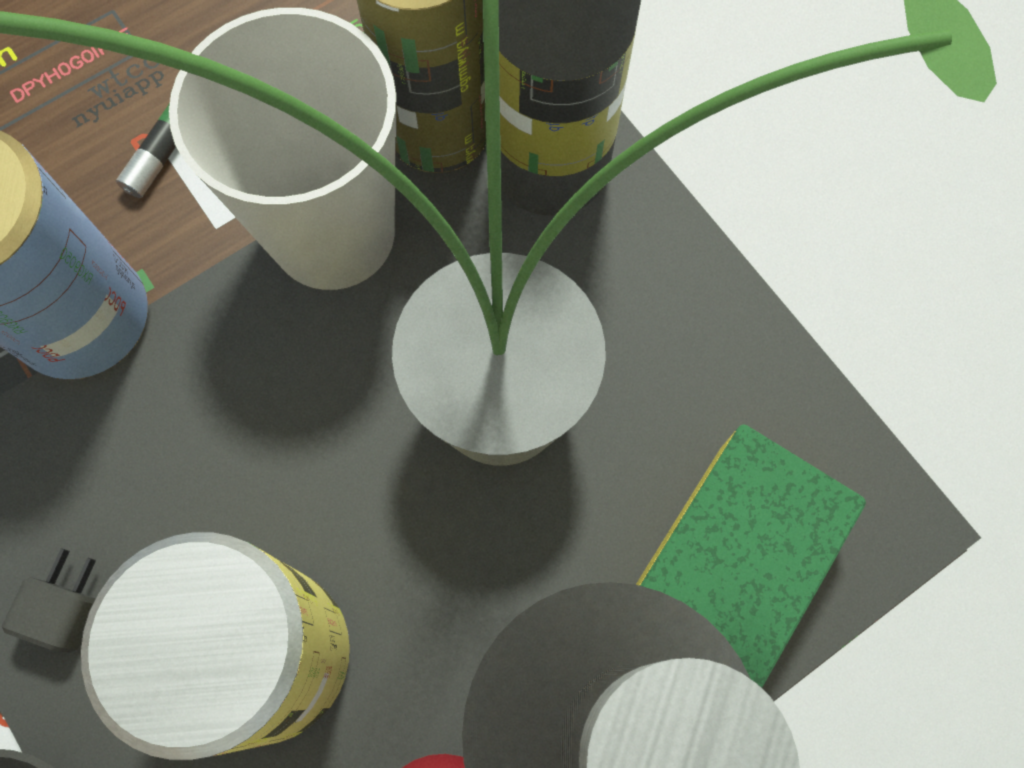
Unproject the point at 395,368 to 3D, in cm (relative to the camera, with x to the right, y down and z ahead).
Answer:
(-4.6, -0.6, 39.4)

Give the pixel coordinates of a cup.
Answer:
(290, 151)

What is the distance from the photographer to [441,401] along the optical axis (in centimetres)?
39.0

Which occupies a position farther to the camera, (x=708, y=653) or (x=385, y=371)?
(x=385, y=371)

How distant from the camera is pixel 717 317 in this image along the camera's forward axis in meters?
0.482

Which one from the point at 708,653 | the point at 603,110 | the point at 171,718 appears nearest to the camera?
the point at 708,653

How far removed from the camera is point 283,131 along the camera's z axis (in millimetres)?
459

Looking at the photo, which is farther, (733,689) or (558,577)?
(558,577)

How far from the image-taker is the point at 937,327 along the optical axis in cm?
122.4

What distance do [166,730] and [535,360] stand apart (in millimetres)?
186

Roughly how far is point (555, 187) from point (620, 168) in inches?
8.25

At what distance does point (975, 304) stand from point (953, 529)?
881mm

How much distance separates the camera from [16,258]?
1.203ft

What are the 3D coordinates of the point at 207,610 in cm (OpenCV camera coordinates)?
(-10.2, 7.6, 33.3)

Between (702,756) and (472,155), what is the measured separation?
0.397 m

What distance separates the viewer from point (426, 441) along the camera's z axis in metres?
0.464

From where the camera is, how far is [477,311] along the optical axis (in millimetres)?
401

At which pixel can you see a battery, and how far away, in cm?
(148,158), 49.5 cm

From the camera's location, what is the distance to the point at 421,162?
49.3 centimetres
